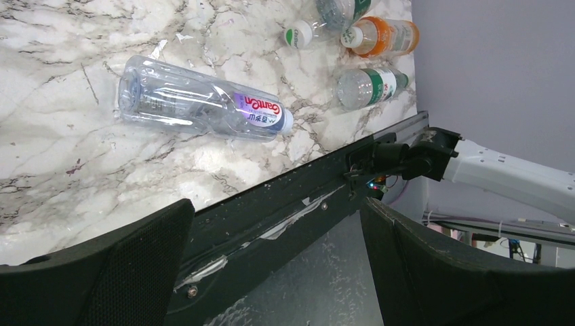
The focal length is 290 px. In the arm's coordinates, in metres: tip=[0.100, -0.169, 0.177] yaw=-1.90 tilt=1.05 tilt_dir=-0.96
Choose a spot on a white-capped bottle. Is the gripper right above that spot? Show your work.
White-capped bottle: at (328, 16)
Going straight down, the gripper lands at: (143, 174)
Offset right in the picture ~ 0.256 m
Offset up in the picture ~ 0.207 m
Picture right, in the arm's axes = (cos(yaw), sin(yaw)) = (cos(-1.90), sin(-1.90)) = (-0.323, -0.946)
Picture up, in the arm's axes = (-sin(yaw), cos(yaw)) = (0.946, -0.323)
Move = offset right * picture right + offset up * picture up = 0.256 * (-0.323, -0.946) + 0.207 * (0.946, -0.323) = (0.113, -0.309) m
New position = tip + move = (0.100, -0.169) + (0.113, -0.309) = (0.213, -0.478) m
Distance to move = sqrt(0.113**2 + (-0.309)**2) = 0.329 m
Lined up (within 0.02 m)? 0.329 >= 0.02, so no
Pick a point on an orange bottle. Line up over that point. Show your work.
Orange bottle: at (378, 37)
Going straight down, the gripper lands at: (143, 174)
Offset right in the picture ~ 0.343 m
Offset up in the picture ~ 0.192 m
Picture right, in the arm's axes = (cos(yaw), sin(yaw)) = (cos(-1.90), sin(-1.90)) = (-0.323, -0.946)
Picture up, in the arm's axes = (-sin(yaw), cos(yaw)) = (0.946, -0.323)
Move = offset right * picture right + offset up * picture up = 0.343 * (-0.323, -0.946) + 0.192 * (0.946, -0.323) = (0.071, -0.386) m
New position = tip + move = (0.100, -0.169) + (0.071, -0.386) = (0.171, -0.555) m
Distance to move = sqrt(0.071**2 + (-0.386)**2) = 0.392 m
Already lined up (within 0.02 m)? 0.392 >= 0.02, so no
